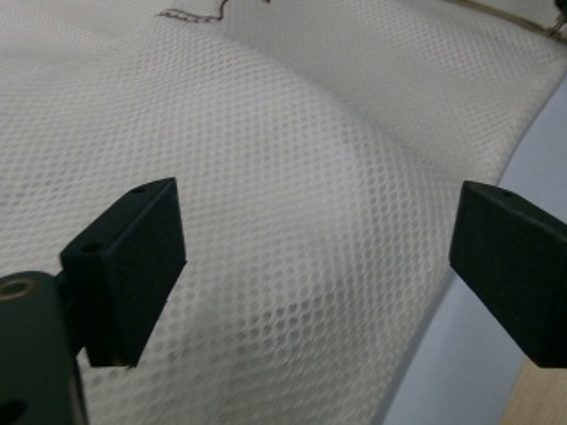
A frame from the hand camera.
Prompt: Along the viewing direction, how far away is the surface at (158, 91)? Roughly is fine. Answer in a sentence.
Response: That's 0.19 meters.

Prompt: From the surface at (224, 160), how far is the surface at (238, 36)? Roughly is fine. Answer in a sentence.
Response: It comes to 0.09 meters.

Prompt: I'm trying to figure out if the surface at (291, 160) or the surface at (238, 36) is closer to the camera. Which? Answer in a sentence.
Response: The surface at (291, 160) is closer.

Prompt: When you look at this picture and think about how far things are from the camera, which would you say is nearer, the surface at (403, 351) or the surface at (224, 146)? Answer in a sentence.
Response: The surface at (403, 351) is nearer.

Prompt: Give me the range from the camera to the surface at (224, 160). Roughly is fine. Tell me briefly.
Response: Close to 0.16 meters.

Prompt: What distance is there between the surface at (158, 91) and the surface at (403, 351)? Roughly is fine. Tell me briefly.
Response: Looks like 0.16 meters.

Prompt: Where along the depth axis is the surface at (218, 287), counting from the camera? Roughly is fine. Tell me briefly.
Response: About 0.14 meters.

